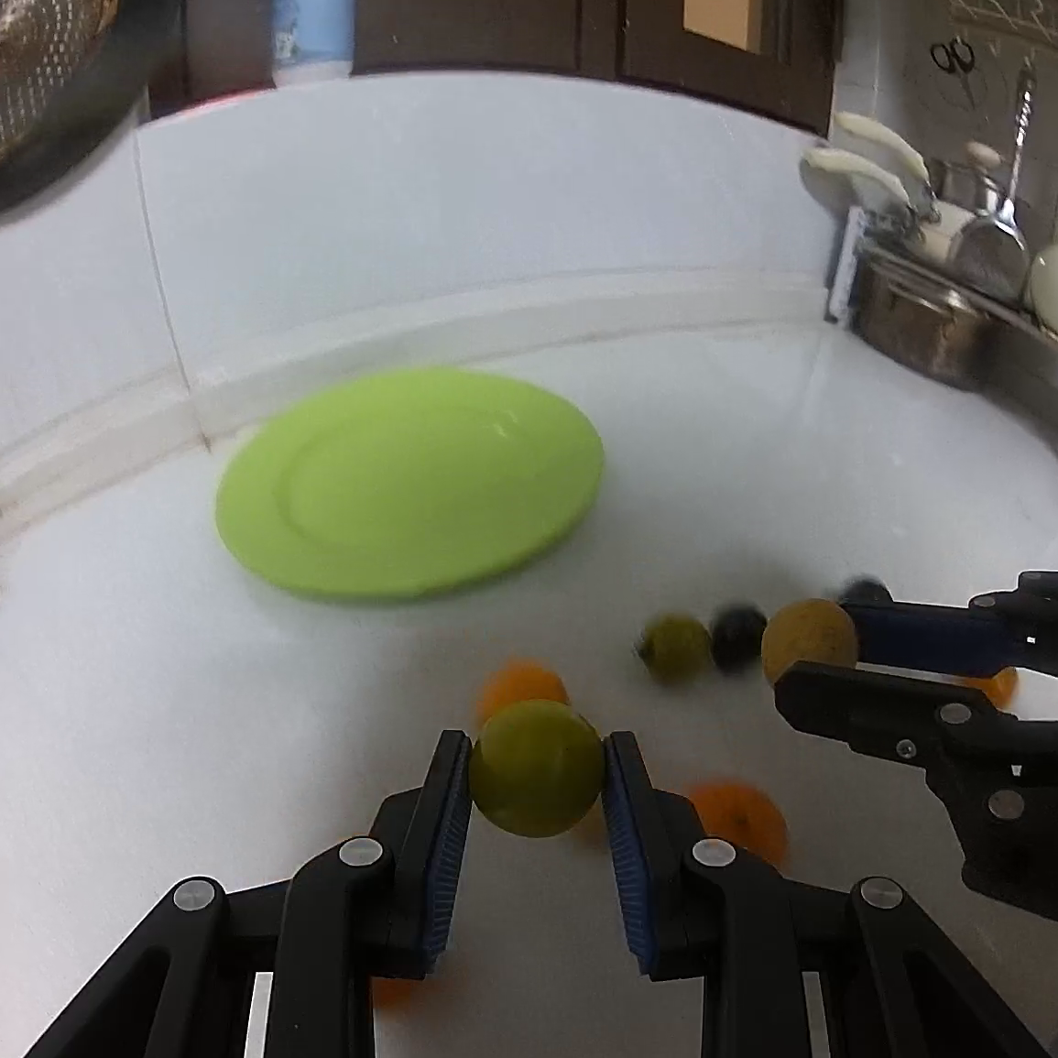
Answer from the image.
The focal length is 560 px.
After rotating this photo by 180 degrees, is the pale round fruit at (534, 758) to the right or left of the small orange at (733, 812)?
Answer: right
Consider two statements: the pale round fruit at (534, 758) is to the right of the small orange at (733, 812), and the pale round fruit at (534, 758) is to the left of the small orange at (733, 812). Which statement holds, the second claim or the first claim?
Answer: the second claim
